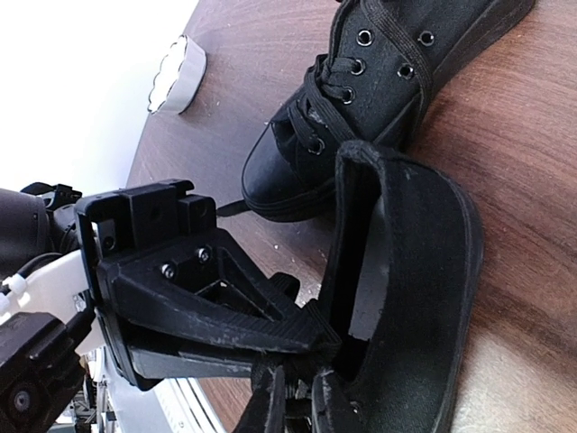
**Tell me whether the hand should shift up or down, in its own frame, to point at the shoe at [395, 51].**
Up

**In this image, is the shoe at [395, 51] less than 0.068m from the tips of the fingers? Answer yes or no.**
No

